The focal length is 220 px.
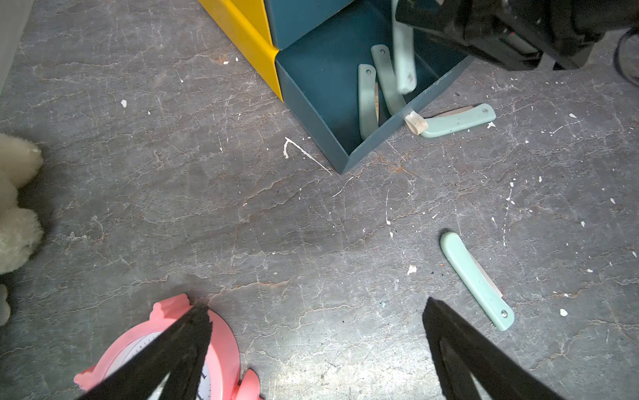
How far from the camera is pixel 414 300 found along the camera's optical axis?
0.228 m

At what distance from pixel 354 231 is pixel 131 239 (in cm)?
23.7

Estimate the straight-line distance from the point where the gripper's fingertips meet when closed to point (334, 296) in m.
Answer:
0.142

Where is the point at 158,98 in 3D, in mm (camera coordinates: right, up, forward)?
(-196, 107, 273)

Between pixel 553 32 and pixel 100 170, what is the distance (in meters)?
0.396

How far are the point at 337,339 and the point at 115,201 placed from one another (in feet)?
0.889

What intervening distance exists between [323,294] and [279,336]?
0.056m

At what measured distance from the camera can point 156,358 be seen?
6.6 centimetres

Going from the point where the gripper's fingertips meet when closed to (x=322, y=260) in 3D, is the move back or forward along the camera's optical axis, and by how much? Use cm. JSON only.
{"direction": "forward", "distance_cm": 14.0}

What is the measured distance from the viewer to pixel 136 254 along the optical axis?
0.761 ft

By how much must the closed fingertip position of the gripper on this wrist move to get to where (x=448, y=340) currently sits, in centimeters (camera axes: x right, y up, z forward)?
(4.7, 0.0, -1.4)

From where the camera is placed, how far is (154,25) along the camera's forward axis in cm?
29.8

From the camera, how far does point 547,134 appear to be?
10.91 inches

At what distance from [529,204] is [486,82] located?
0.504ft

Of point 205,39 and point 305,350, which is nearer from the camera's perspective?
point 305,350

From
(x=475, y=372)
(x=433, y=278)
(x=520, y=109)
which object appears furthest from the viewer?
(x=520, y=109)

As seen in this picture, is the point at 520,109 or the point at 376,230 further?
the point at 520,109

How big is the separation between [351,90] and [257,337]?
0.276 meters

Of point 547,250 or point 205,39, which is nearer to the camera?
point 547,250

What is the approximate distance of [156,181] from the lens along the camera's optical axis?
250 mm

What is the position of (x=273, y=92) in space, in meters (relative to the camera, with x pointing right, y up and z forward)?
(-0.057, 0.115, 0.279)

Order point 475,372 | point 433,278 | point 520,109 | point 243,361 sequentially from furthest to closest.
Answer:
1. point 520,109
2. point 433,278
3. point 243,361
4. point 475,372

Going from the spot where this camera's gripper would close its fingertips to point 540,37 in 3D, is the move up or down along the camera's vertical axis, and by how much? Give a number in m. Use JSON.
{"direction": "up", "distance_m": 0.128}

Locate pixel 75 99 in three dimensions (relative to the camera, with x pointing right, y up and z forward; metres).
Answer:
(-0.295, 0.103, 0.270)

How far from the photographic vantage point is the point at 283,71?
210 millimetres

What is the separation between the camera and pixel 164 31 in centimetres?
29.6

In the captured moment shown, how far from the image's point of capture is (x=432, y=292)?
23.0 cm
